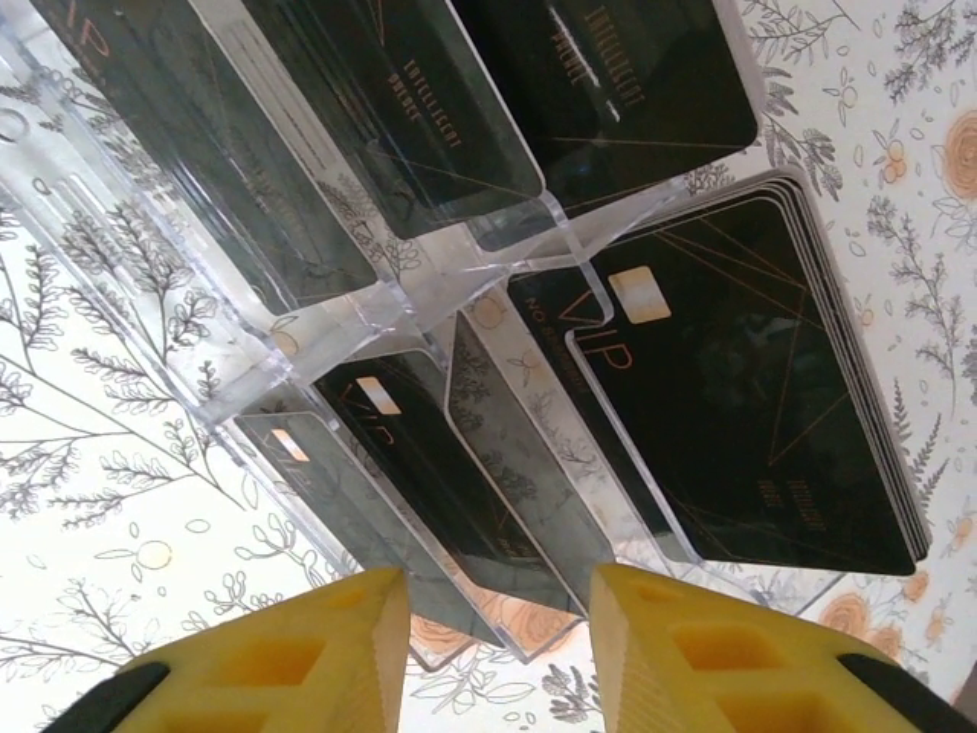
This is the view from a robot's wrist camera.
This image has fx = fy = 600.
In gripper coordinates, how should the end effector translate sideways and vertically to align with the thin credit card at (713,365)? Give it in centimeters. 4.0 centimeters right / 2.5 centimeters up.
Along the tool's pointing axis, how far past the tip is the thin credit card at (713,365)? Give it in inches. Approx. 1.2 inches.
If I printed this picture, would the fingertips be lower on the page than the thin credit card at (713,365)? Yes.
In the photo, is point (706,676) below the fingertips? Yes.
